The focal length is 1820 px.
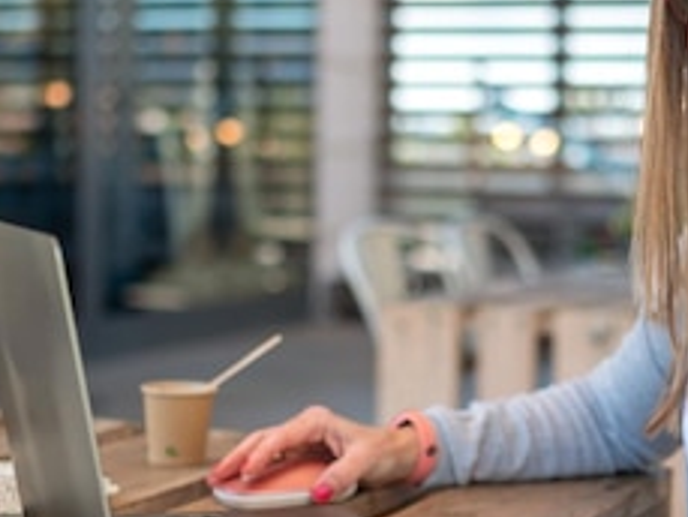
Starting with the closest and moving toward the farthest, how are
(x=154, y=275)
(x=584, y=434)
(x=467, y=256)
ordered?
(x=584, y=434)
(x=467, y=256)
(x=154, y=275)

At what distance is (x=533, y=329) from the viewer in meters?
4.92

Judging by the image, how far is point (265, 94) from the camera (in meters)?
9.81

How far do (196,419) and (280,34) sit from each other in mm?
7977

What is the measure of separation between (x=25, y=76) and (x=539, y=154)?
3.58 metres

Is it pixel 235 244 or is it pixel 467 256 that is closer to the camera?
pixel 467 256

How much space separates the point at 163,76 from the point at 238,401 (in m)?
2.35

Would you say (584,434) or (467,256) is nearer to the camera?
(584,434)

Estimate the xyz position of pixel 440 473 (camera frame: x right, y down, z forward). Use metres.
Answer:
(0.10, 0.23, 1.93)

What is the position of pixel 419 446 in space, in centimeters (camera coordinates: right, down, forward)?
(8, 20, 191)

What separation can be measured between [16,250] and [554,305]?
382cm

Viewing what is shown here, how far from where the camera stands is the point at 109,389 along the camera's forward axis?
7.33 metres

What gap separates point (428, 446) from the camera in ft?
6.31

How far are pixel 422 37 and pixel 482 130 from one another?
26.0 inches

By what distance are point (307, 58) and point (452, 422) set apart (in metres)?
8.22

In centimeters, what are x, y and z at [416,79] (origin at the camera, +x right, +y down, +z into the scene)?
(42, -105, 1072)

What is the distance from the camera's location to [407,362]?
5067mm

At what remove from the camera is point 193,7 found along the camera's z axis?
9.07 m

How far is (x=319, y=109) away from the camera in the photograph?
33.4ft

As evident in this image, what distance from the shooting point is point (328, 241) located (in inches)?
410

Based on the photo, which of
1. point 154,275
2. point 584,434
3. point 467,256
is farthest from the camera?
point 154,275

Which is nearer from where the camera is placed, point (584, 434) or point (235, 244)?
point (584, 434)

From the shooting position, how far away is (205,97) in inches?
366
